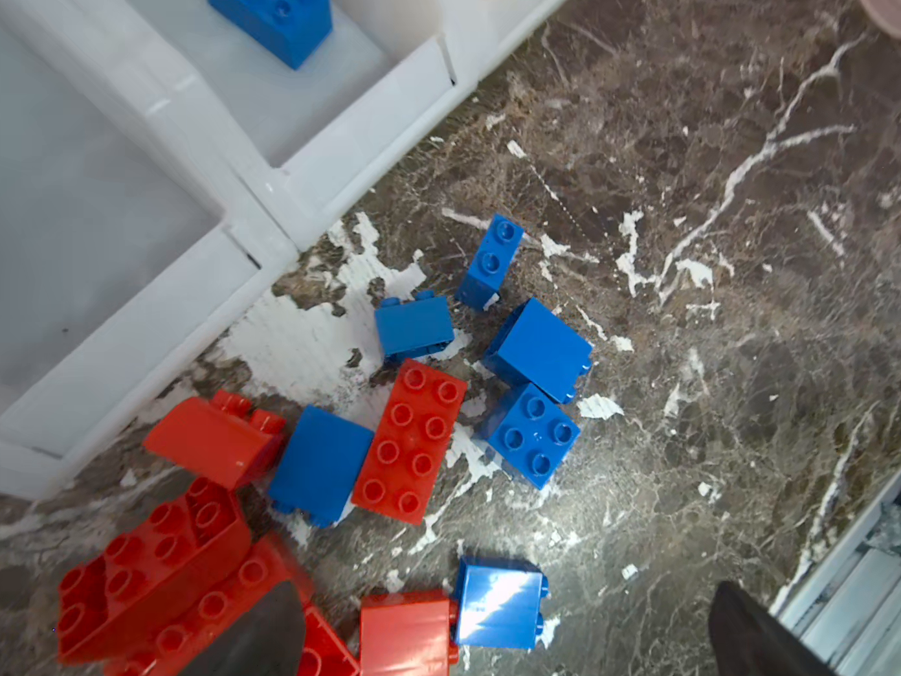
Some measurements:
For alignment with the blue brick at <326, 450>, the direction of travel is left.
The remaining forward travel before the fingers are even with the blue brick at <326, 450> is 87 millimetres.
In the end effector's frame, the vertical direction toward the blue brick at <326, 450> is down.
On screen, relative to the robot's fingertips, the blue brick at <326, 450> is higher.
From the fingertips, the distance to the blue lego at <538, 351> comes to 120 millimetres.
